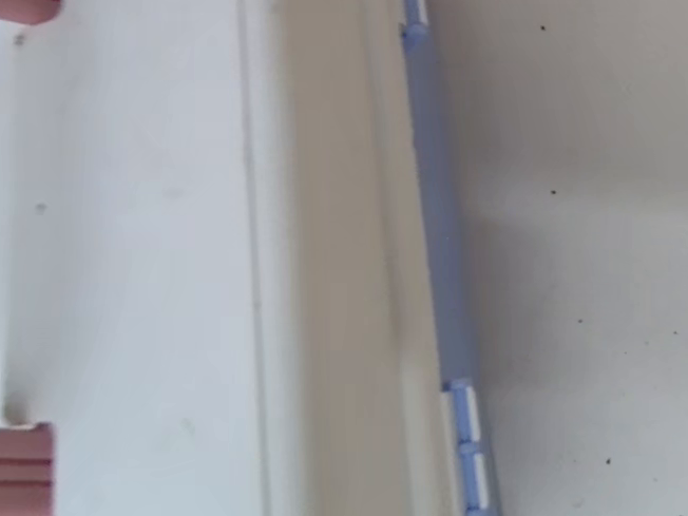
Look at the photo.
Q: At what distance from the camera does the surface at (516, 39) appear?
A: ~27.3 cm
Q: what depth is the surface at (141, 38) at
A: ~18.3 cm
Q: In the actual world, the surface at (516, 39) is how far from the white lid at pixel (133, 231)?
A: ~17.0 cm
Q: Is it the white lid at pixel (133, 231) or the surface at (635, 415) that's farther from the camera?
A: the surface at (635, 415)
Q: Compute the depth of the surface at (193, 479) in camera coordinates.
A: ~15.9 cm
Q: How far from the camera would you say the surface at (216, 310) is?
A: ~16.3 cm
